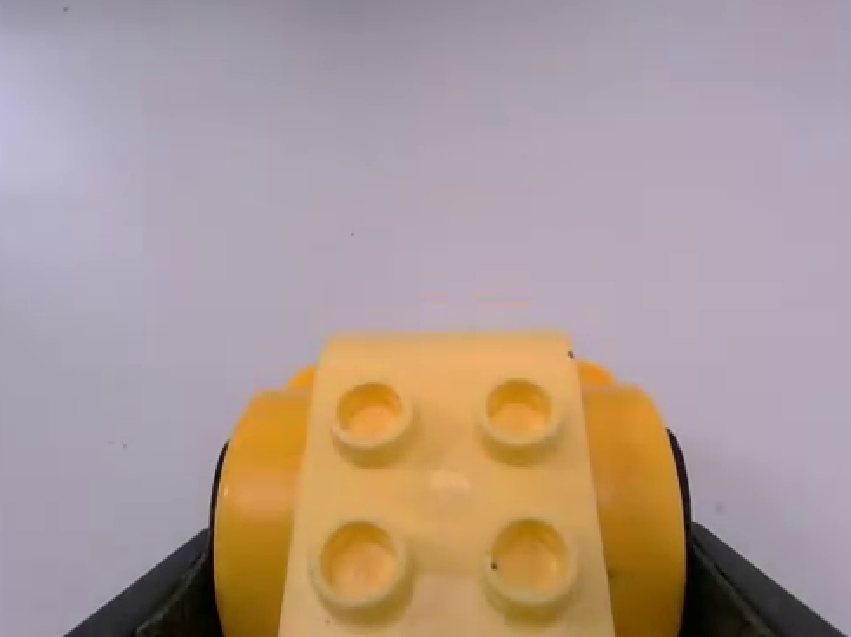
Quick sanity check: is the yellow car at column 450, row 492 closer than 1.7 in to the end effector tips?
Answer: yes
